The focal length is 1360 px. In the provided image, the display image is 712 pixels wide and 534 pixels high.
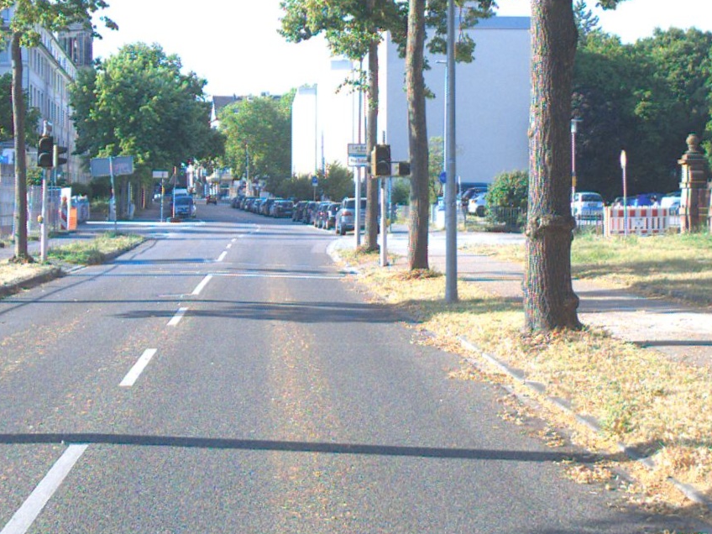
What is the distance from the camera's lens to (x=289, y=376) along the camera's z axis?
41.0 ft

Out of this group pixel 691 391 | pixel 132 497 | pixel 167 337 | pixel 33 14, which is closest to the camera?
pixel 132 497

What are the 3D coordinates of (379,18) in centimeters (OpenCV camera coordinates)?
(67, -665, 3783)

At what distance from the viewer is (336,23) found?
1537 inches

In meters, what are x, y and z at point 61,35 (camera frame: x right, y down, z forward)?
(-6.69, -5.01, 30.36)

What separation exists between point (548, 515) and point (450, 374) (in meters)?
5.86

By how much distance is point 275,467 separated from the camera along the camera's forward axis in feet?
26.2

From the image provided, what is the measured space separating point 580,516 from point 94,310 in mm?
13987

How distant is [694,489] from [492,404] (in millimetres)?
3498

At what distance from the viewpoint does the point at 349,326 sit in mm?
17915

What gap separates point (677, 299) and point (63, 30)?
1523 cm

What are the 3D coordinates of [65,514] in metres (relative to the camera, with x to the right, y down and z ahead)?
(-1.45, 1.18, 6.76)

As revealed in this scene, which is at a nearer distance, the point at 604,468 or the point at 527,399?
the point at 604,468

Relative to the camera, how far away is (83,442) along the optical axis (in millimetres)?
8711

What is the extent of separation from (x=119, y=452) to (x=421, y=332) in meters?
9.00

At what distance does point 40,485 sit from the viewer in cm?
736

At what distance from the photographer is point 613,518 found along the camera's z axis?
22.9ft

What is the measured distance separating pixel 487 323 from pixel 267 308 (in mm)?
4827

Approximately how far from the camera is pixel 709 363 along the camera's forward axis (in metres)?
12.9

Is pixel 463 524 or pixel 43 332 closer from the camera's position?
pixel 463 524

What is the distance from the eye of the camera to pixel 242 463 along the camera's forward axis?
8188mm

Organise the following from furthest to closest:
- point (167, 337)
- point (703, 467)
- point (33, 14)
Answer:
point (33, 14) → point (167, 337) → point (703, 467)

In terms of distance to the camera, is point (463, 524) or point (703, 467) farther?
point (703, 467)
